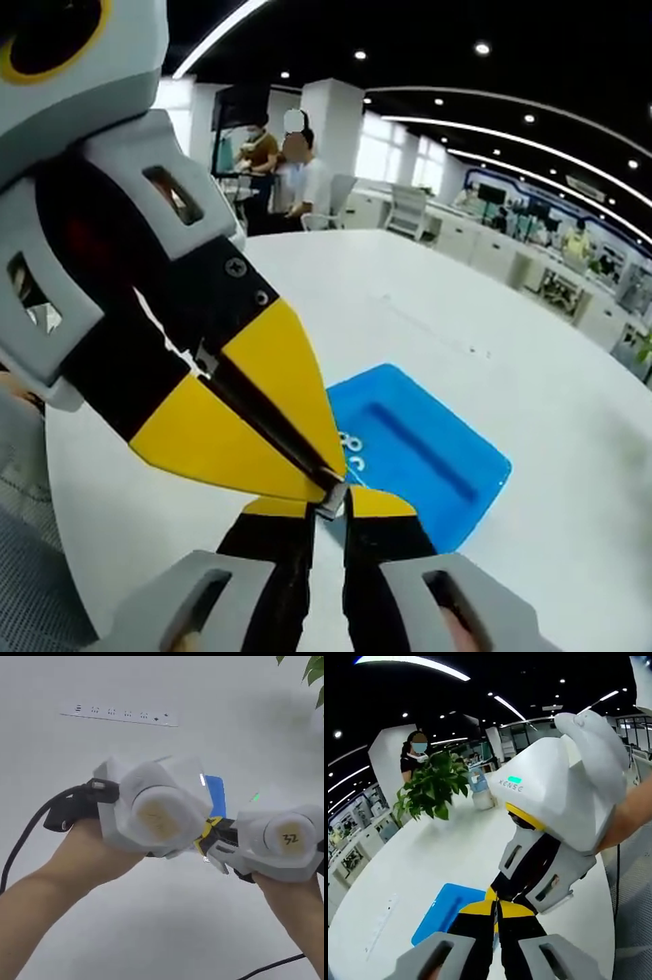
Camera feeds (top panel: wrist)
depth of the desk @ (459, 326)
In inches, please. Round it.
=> It's roughly 20 in from the lens.
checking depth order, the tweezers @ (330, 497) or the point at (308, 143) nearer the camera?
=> I'd say the tweezers @ (330, 497).
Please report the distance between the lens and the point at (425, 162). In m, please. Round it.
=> Approximately 5.00 m.
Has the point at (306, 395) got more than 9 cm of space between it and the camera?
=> No
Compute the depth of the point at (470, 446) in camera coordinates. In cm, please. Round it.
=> It's 22 cm away.
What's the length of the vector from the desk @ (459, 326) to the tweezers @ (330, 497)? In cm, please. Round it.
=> Roughly 52 cm.
